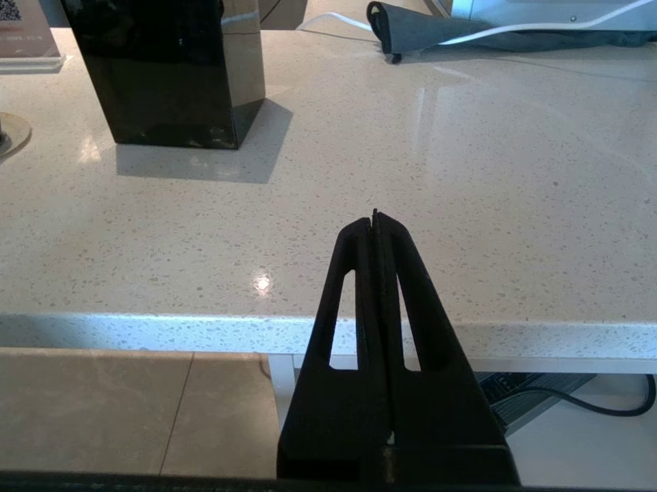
### Please report the distance between the lens and the tabletop seen at (512, 206). Report lengths in centimetres.
Approx. 39.4 cm

### From the camera, how far is the spot at (166, 137) in centimetres?
Approx. 45.2 cm

### So how far away from us is the spot at (401, 33) in this picture in centimetres?
Approx. 62.0 cm

